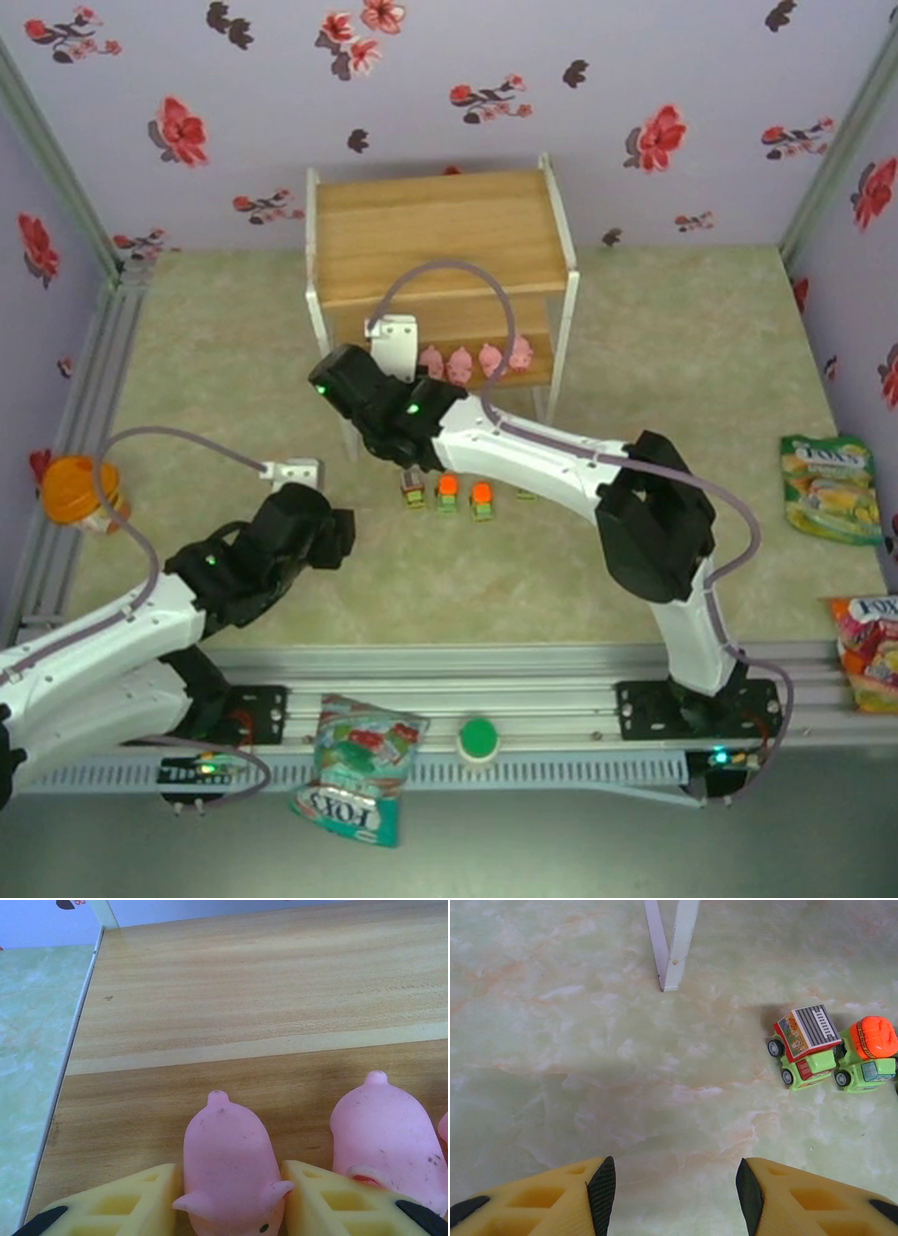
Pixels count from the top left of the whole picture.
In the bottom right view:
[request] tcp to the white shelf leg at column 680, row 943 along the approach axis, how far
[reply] around 0.106 m
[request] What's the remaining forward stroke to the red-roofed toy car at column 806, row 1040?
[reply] around 0.089 m
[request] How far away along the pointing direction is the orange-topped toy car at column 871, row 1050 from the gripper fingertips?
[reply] around 0.098 m
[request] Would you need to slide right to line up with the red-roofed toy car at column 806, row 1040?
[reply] yep
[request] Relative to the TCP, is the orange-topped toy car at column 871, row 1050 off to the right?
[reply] yep
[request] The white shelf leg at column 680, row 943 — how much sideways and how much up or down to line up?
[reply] right: 0.001 m; up: 0.058 m
